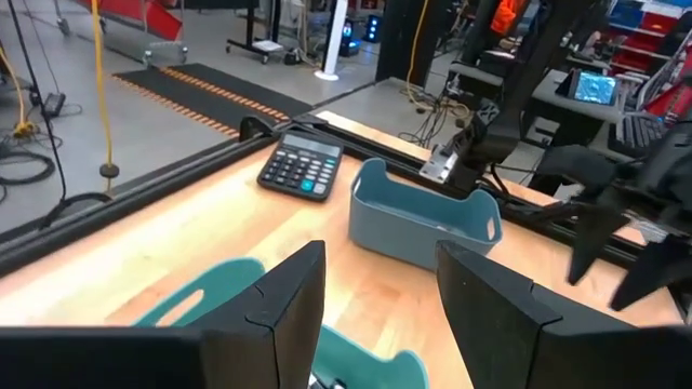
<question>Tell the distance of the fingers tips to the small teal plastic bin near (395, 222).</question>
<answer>Roughly 33 cm.</answer>
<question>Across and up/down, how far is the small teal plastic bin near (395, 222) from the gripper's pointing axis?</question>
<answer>Right: 5 cm, then down: 12 cm.</answer>
